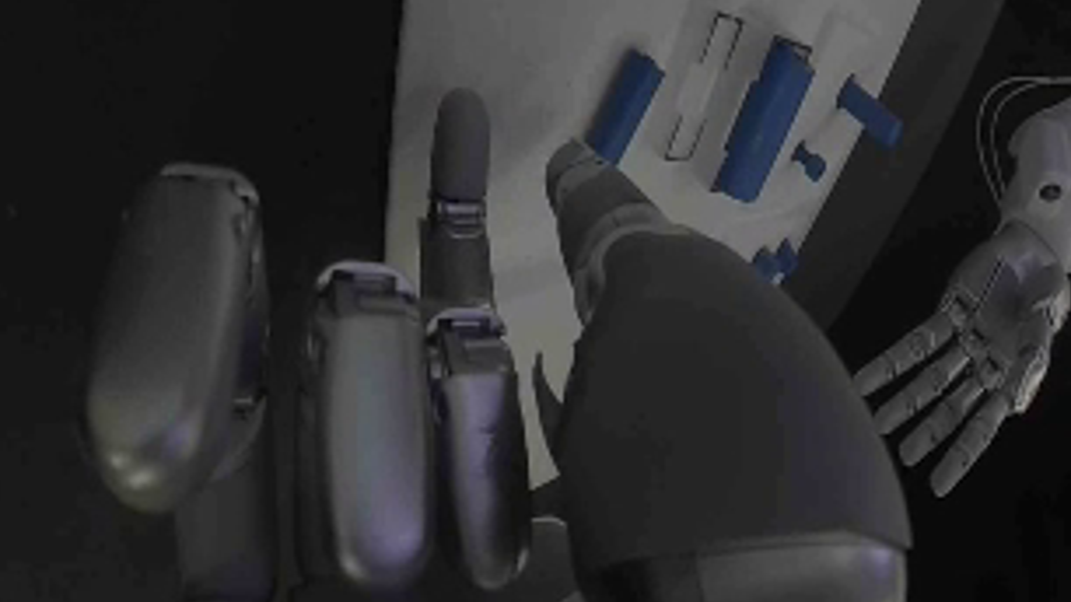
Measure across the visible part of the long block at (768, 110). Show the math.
True size ≈ 6.5 cm
Edges: (730, 193), (798, 47)
Size in pixels = √((798 − 730)² + (193 − 47)²) = 161 px
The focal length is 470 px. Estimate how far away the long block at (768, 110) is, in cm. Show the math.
Distance = focal length × true size / size in pixels = 470 × 6.5 / 161 = 19.0 cm
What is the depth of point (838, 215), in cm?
40.8
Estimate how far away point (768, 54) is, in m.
0.191
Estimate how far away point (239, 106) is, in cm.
11.3
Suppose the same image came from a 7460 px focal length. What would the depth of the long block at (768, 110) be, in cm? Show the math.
Distance = focal length × true size / size in pixels = 7460 × 6.5 / 161 = 301.2 cm
